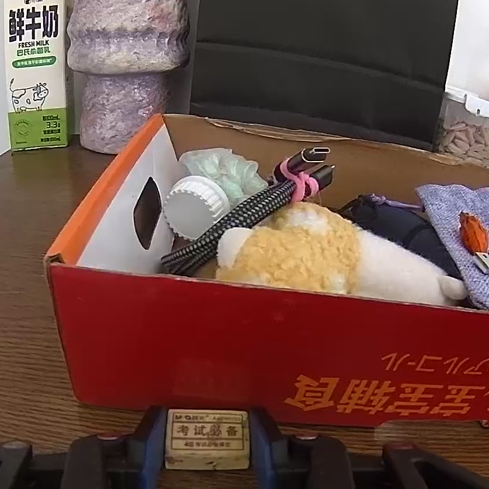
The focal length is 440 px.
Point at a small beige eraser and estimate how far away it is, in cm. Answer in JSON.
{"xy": [207, 439], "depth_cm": 14.9}
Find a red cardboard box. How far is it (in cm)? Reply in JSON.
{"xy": [271, 363], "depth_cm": 15.1}
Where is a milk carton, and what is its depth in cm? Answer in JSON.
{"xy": [36, 59], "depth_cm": 40.0}
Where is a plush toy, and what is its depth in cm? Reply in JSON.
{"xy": [306, 257], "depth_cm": 17.5}
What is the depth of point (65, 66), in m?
0.415
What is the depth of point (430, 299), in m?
0.192
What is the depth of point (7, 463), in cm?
8.3
